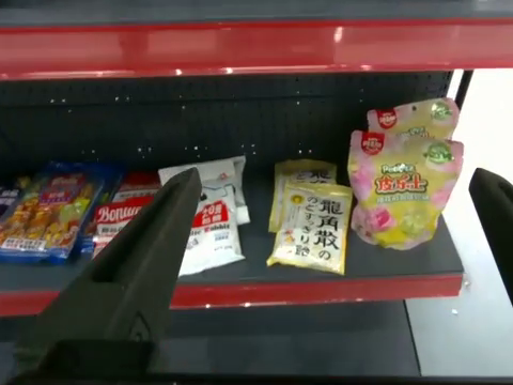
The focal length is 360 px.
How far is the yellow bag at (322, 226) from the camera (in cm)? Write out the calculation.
Actual span ≈ 11.7 cm
Edges: (282, 222), (347, 230)
Apparent span = sqrt((347 - 282)^2 + (230 - 222)^2) = 65 px
Depth = focal length * actual span / apparent span = 360 * 11.7 / 65 = 64.8 cm
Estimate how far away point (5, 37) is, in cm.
28.5
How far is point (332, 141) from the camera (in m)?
0.757
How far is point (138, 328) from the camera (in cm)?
8.1
